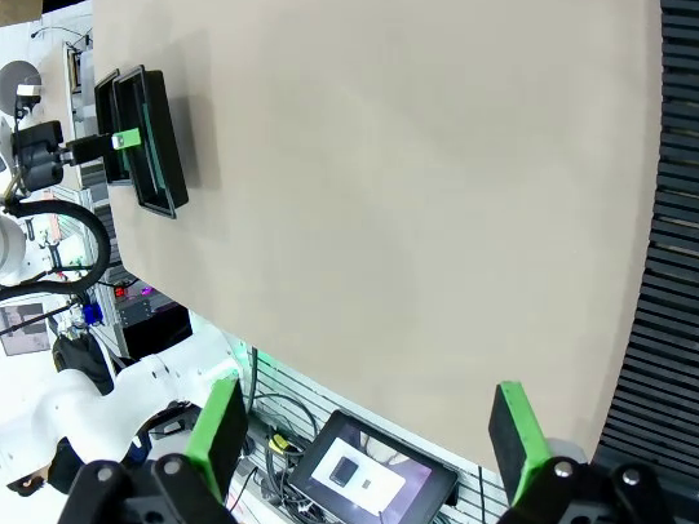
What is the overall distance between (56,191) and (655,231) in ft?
7.75

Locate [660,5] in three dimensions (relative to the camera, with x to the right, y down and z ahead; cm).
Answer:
(15.8, -13.2, 17.1)

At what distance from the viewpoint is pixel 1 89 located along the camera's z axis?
4.858 feet

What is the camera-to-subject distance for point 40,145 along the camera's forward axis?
0.50m

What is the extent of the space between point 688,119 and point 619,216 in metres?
0.08

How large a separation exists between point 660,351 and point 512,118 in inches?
6.80

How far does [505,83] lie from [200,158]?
15.87 inches

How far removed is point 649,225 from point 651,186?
2.3cm

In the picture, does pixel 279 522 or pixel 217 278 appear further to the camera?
pixel 279 522

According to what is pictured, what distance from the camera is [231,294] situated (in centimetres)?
59.6

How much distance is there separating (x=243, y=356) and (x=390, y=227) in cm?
63.8

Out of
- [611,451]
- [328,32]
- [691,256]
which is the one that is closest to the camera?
[691,256]

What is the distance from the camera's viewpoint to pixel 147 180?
602 mm

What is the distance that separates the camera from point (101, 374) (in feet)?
5.79

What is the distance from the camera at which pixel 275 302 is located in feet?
1.73

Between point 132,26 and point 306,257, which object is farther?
point 132,26

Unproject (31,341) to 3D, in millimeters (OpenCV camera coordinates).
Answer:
(-2070, 512, 2479)

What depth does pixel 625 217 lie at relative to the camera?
24.2 centimetres

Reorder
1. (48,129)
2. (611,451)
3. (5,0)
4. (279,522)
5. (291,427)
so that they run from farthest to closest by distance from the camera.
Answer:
(5,0), (279,522), (291,427), (48,129), (611,451)

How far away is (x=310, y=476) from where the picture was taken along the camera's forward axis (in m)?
0.68

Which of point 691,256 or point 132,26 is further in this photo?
point 132,26

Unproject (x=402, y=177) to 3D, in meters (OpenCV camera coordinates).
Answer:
(0.041, -0.065, 0.352)

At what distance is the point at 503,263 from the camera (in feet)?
1.02
